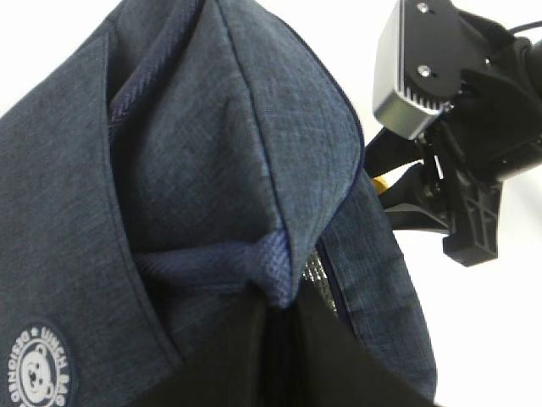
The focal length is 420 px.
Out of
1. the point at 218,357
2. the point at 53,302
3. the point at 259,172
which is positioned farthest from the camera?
the point at 53,302

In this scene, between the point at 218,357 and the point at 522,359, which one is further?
the point at 522,359

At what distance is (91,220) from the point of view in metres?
0.134

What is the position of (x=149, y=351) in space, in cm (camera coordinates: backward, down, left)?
(-11.7, 4.5, 3.4)

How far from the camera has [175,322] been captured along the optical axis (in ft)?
0.387

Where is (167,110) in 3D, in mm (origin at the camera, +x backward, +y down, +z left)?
(-130, -25, 32)

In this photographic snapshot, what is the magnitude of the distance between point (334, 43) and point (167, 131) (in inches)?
15.07

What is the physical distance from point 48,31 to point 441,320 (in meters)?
0.435

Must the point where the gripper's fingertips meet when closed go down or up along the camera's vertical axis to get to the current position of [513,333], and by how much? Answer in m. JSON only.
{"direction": "down", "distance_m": 0.099}

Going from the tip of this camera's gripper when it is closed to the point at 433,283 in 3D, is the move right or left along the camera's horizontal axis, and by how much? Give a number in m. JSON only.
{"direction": "right", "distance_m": 0.150}

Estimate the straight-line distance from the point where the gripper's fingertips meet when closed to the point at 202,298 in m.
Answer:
0.022

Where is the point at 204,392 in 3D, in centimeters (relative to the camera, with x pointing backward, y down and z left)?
(-6.4, 3.1, 1.0)

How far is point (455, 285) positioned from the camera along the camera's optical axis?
399 mm

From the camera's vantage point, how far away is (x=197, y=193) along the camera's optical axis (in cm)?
12.2

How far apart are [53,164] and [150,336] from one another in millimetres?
73

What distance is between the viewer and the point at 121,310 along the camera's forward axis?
4.82 inches

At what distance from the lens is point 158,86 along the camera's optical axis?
0.136 m

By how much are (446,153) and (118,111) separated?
0.175 metres

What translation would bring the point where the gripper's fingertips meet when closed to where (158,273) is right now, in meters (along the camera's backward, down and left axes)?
(-0.002, -0.011, 0.035)

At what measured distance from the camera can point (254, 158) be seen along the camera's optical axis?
0.109 metres

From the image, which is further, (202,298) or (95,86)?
(95,86)

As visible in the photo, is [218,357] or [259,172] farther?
[259,172]

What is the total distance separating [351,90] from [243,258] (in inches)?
14.86

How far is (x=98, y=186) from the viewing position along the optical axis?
0.136m

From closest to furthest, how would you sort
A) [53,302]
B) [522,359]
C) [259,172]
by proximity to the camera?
[259,172] < [53,302] < [522,359]

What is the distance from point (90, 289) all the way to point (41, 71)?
294mm

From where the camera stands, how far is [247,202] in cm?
11.1
